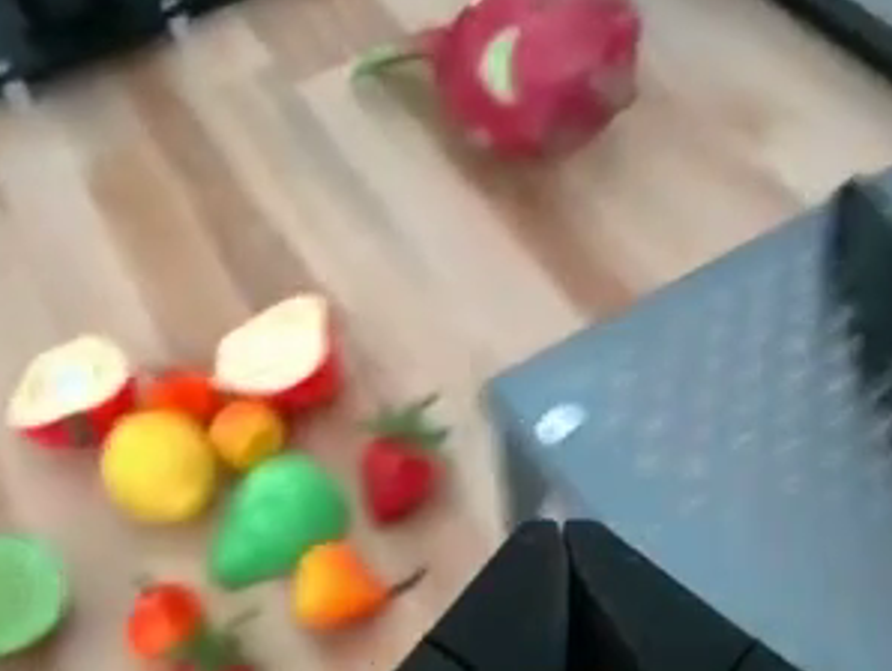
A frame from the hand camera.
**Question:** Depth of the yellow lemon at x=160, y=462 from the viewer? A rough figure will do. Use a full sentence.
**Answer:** Relative to the camera, the yellow lemon at x=160, y=462 sits at a depth of 38 cm.

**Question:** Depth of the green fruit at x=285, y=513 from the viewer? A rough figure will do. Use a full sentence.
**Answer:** Relative to the camera, the green fruit at x=285, y=513 sits at a depth of 38 cm.

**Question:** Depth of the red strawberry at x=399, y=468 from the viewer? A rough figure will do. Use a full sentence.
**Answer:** Relative to the camera, the red strawberry at x=399, y=468 sits at a depth of 38 cm.

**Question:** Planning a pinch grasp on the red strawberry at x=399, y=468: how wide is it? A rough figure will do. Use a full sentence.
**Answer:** The true width of the red strawberry at x=399, y=468 is 3 cm.

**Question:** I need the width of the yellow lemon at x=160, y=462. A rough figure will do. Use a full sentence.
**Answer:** A gripper closing on the yellow lemon at x=160, y=462 needs an opening of about 4 cm.

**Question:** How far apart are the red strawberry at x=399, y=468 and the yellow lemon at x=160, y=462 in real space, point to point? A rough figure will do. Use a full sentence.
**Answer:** Going straight from the red strawberry at x=399, y=468 to the yellow lemon at x=160, y=462 covers 10 cm.

